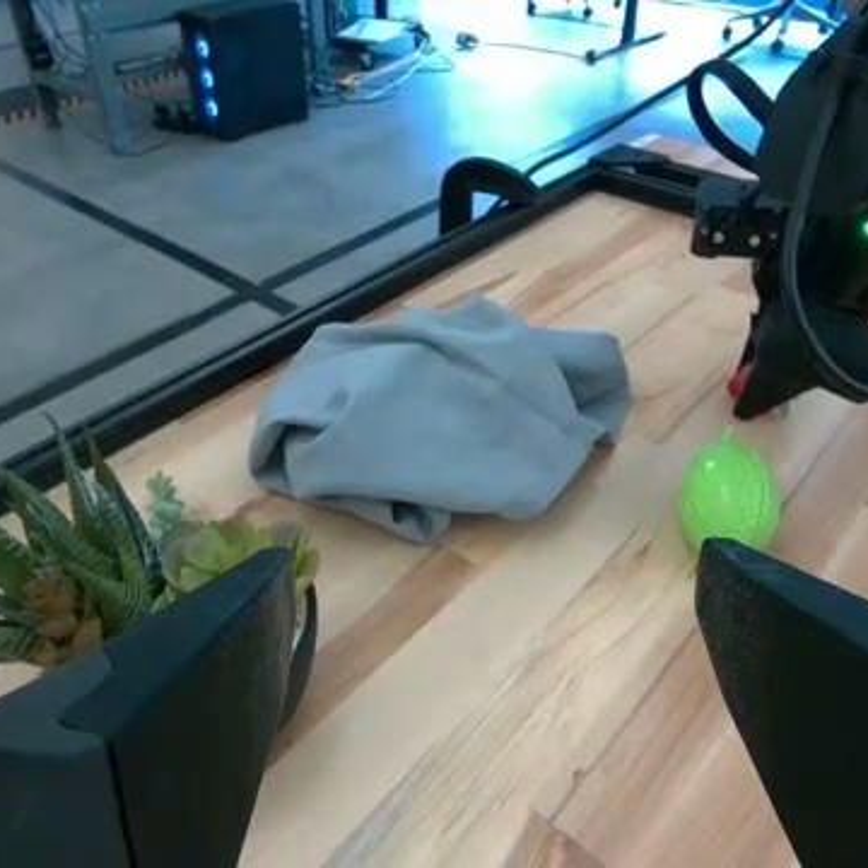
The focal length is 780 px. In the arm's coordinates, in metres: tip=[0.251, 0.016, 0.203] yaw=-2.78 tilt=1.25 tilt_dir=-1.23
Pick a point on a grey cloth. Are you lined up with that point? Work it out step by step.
Grey cloth: at (442, 411)
Going straight down, the gripper lands: below the picture
Error right in the picture ≈ 0.011 m
Error up in the picture ≈ 0.272 m
Picture right, in the arm's axes = (cos(yaw), sin(yaw)) = (cos(-2.78), sin(-2.78)) = (-0.935, -0.354)
Picture up, in the arm's axes = (-sin(yaw), cos(yaw)) = (0.354, -0.935)
Move = error right × picture right + error up × picture up = 0.011 × (-0.935, -0.354) + 0.272 × (0.354, -0.935) = (0.086, -0.258) m
New position = tip + move = (0.251, 0.016) + (0.086, -0.258) = (0.337, -0.242) m
Length of the move = √(0.086² + (-0.258)²) = 0.272 m
Lined up (within 0.02 m)? 0.272 ≥ 0.02, so no
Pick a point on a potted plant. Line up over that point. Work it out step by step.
Potted plant: at (100, 565)
Going straight down, the gripper lands: below the picture
Error right in the picture ≈ -0.118 m
Error up in the picture ≈ 0.117 m
Picture right, in the arm's axes = (cos(yaw), sin(yaw)) = (cos(-2.78), sin(-2.78)) = (-0.935, -0.354)
Picture up, in the arm's axes = (-sin(yaw), cos(yaw)) = (0.354, -0.935)
Move = error right × picture right + error up × picture up = -0.118 × (-0.935, -0.354) + 0.117 × (0.354, -0.935) = (0.152, -0.068) m
New position = tip + move = (0.251, 0.016) + (0.152, -0.068) = (0.403, -0.052) m
Length of the move = √(0.152² + (-0.068)²) = 0.167 m
Lined up before the move (within 0.02 m)? 0.167 ≥ 0.02, so no
